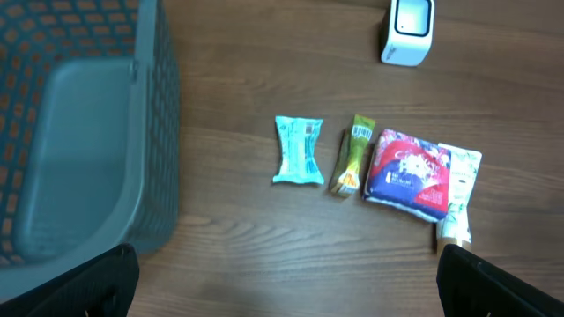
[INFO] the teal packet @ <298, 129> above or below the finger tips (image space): above
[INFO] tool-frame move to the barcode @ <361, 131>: right by 131mm, then down by 98mm, then forward by 383mm
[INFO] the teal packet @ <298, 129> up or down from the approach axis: down
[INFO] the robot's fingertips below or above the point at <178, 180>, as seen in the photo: below
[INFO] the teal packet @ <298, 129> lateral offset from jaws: right by 26mm
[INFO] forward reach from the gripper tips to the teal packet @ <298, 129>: 419mm
